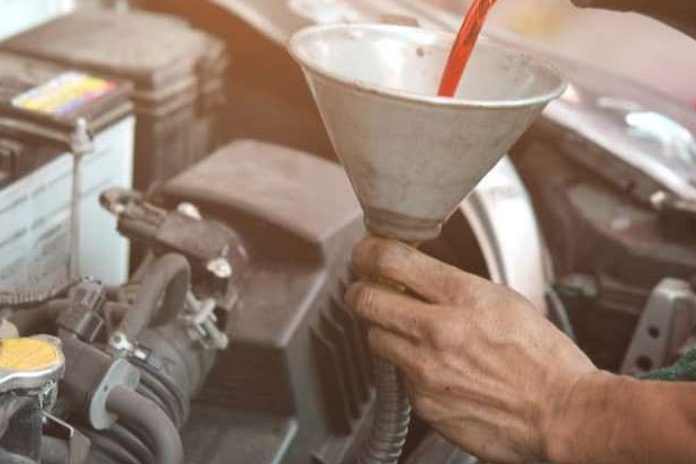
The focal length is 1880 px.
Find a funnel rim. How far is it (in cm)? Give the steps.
Position in the image: (419, 96)
Edge pixels: (287, 46), (563, 91)
Size in pixels = √((563 − 287)² + (91 − 46)²) = 280 px
Actual size ≈ 15.8 cm
Depth = focal length × actual size ÷ size in pixels = 1880 × 15.8 ÷ 280 = 106.1 cm
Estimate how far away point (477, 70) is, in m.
1.154
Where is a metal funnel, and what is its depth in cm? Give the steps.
Position in the image: (413, 121)
Edge pixels: (309, 85), (514, 141)
Size in pixels = √((514 − 309)² + (141 − 85)²) = 213 px
Actual size ≈ 12.3 cm
Depth = focal length × actual size ÷ size in pixels = 1880 × 12.3 ÷ 213 = 108.6 cm
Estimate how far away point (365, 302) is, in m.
1.131
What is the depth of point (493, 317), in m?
1.107
